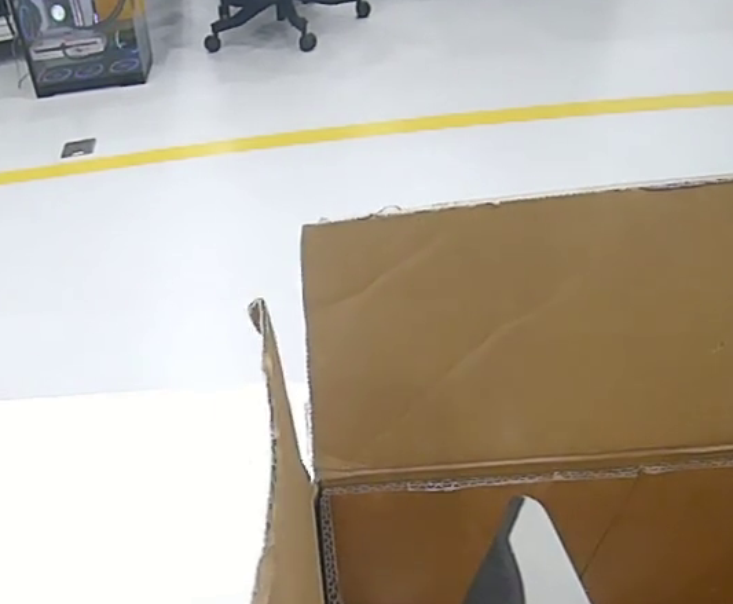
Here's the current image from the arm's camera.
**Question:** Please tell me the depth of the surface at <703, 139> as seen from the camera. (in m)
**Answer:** 2.3 m

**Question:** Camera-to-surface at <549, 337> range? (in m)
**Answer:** 0.3 m

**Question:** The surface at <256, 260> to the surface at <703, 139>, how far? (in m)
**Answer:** 1.4 m

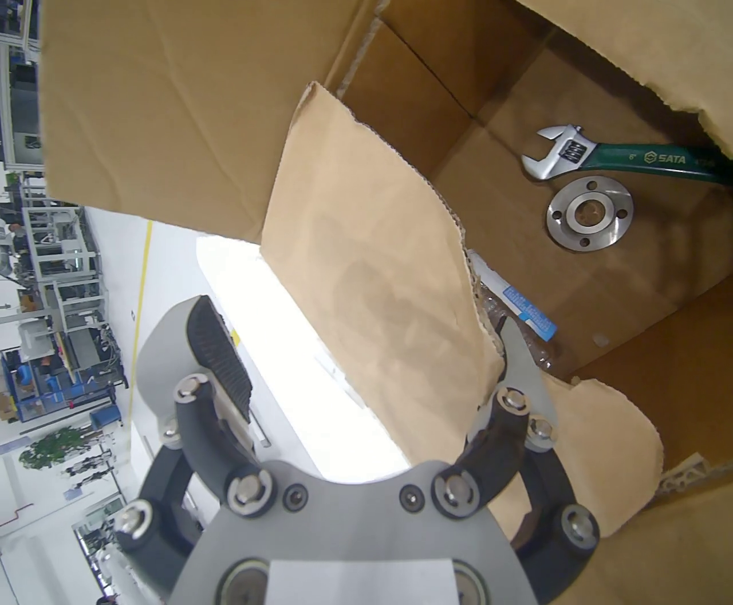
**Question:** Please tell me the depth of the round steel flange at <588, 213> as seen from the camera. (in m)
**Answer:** 0.2 m

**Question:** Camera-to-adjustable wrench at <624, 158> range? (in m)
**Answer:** 0.2 m

